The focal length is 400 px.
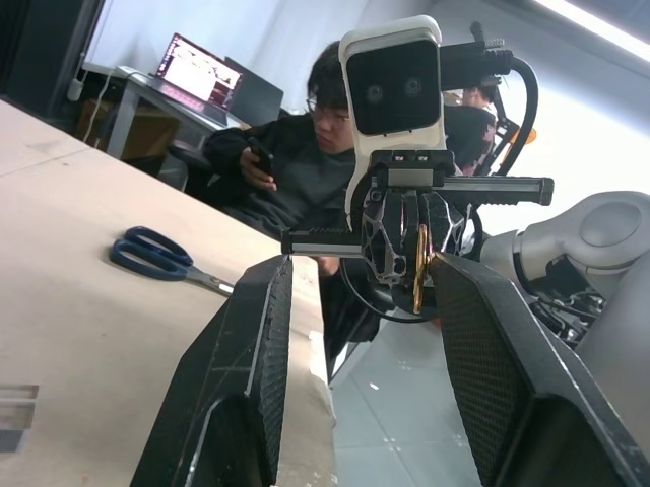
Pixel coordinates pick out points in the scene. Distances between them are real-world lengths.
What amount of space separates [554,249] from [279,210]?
80.8cm

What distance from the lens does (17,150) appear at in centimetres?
46.8

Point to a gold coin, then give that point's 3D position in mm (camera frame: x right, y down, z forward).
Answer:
(421, 266), at (25, 6, 105)

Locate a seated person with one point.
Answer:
(296, 172)

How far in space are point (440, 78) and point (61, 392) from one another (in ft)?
0.91

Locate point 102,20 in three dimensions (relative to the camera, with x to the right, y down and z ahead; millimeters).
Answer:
(-753, -759, 1331)

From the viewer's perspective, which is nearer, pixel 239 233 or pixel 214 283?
pixel 214 283

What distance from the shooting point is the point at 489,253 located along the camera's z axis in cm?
34.3

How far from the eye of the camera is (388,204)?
5.08 inches

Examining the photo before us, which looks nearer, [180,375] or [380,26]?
[180,375]

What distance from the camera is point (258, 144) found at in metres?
1.03

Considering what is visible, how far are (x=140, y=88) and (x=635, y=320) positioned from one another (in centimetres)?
150.8

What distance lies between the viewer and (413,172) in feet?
0.54

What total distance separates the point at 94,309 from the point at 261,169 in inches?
28.51

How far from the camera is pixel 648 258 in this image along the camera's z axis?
0.24m

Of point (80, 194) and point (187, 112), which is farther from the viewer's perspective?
point (187, 112)

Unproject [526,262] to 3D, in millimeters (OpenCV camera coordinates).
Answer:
(158, 14, 311)

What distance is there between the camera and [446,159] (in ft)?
0.55

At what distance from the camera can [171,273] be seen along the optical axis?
0.40m
